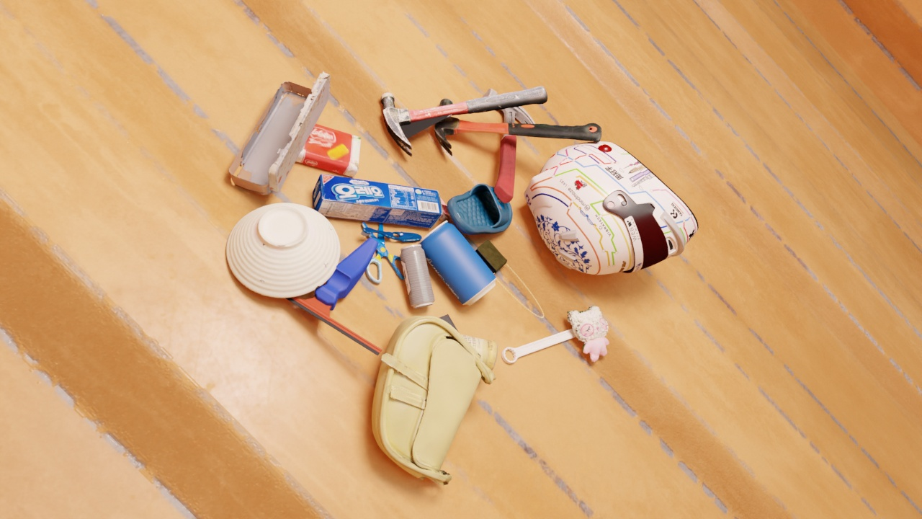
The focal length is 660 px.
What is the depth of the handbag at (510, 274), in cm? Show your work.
Edge pixels: (482, 243), (541, 319)
Actual span parallel to the image plane ≈ 18.3 cm
Span in pixels = √((541 − 482)² + (319 − 243)²) = 96 px
Depth = focal length × actual span / span in pixels = 660 × 18.3 / 96 = 125.8 cm
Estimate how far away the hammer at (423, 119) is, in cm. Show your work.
Edge pixels: (382, 108), (547, 100)
Actual span parallel to the image plane ≈ 32.4 cm
Span in pixels = √((547 − 382)² + (108 − 100)²) = 165 px
Depth = focal length × actual span / span in pixels = 660 × 32.4 / 165 = 129.6 cm
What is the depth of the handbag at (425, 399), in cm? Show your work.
Edge pixels: (453, 326), (395, 463)
Actual span parallel to the image plane ≈ 23.2 cm
Span in pixels = √((453 − 395)² + (463 − 326)²) = 149 px
Depth = focal length × actual span / span in pixels = 660 × 23.2 / 149 = 102.8 cm
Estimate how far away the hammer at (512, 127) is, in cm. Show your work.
Edge pixels: (439, 103), (601, 129)
Actual span parallel to the image plane ≈ 32.5 cm
Span in pixels = √((601 − 439)² + (129 − 103)²) = 164 px
Depth = focal length × actual span / span in pixels = 660 × 32.5 / 164 = 130.8 cm
